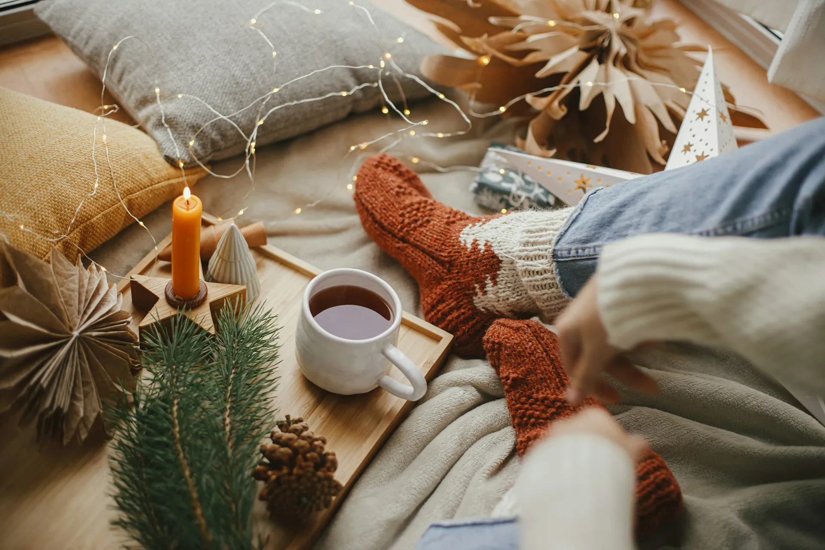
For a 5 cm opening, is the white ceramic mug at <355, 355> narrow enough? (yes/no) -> no
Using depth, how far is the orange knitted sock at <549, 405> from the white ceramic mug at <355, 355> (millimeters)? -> 184 mm
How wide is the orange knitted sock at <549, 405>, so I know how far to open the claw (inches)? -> 3.3 in
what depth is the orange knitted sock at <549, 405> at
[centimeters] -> 66.5 cm
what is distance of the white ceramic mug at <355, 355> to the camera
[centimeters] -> 62.0 cm
